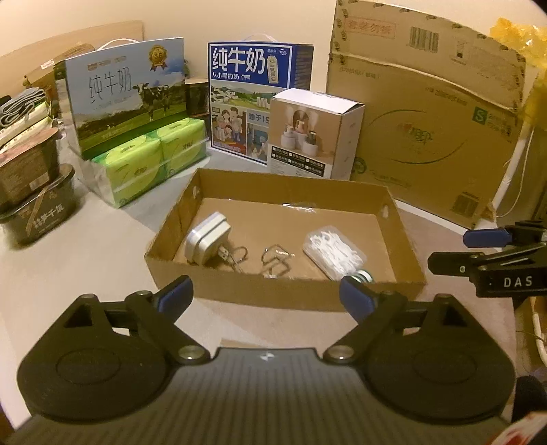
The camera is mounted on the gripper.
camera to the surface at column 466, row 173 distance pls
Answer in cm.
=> Its depth is about 37.7 centimetres.
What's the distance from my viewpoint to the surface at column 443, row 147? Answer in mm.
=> It's roughly 382 millimetres from the lens.
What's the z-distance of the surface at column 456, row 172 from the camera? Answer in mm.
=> 390 millimetres, roughly.
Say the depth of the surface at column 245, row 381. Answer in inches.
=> Around 2.0 inches.
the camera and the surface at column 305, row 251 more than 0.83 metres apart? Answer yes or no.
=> no
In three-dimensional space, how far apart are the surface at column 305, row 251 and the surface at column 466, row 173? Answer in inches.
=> Approximately 14.1 inches.
